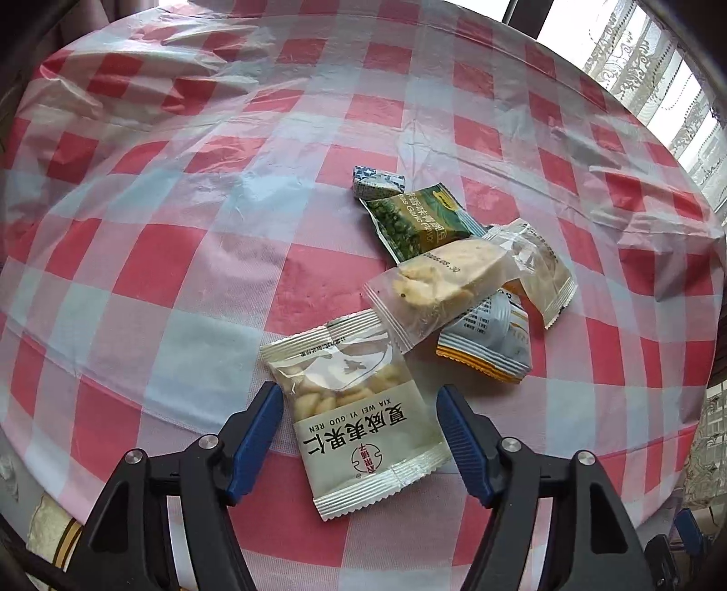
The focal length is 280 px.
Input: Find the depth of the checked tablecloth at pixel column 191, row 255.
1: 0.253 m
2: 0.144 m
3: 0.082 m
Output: 2
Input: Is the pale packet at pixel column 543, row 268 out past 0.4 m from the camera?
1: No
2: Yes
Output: 1
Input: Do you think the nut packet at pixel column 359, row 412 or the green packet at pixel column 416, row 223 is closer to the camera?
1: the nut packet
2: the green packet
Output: 1
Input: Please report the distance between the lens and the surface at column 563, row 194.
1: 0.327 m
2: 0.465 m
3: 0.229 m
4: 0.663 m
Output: 3
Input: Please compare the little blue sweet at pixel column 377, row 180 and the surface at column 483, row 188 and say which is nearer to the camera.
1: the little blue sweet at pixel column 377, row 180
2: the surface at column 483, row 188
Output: 1
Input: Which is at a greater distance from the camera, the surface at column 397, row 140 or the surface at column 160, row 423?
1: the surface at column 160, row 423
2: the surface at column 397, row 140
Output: 2
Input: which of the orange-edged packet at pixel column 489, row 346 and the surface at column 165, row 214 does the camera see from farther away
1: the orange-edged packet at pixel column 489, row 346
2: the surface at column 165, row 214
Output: 2
